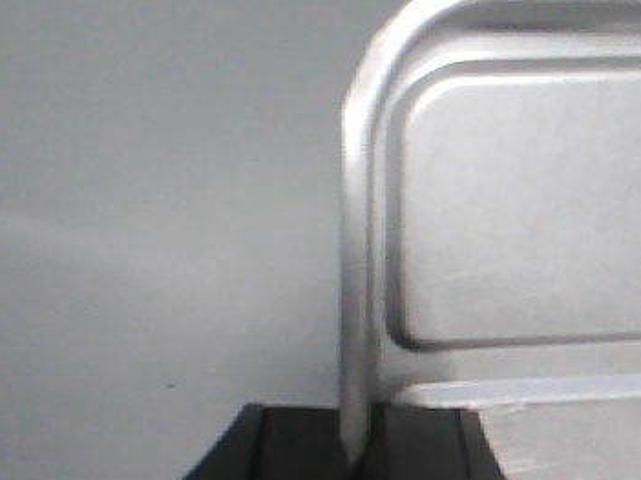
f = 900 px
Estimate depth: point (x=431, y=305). about 13.6 cm
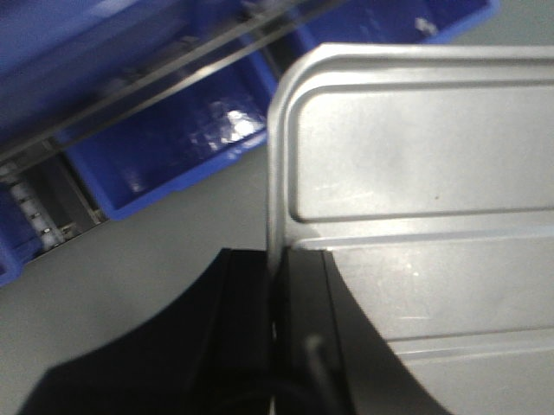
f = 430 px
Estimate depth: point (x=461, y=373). about 15.4 cm
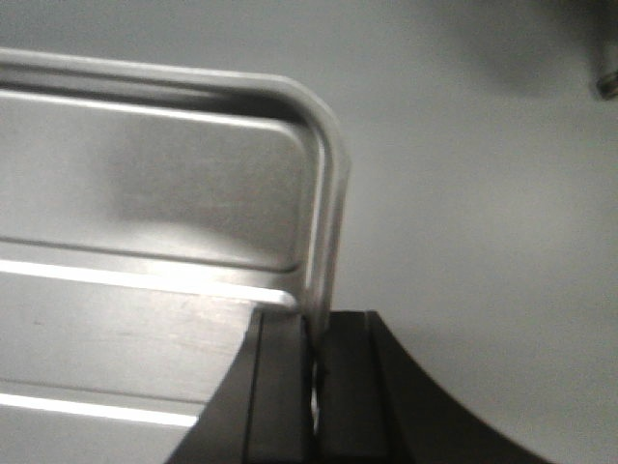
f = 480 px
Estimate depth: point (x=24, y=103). about 12.0 cm
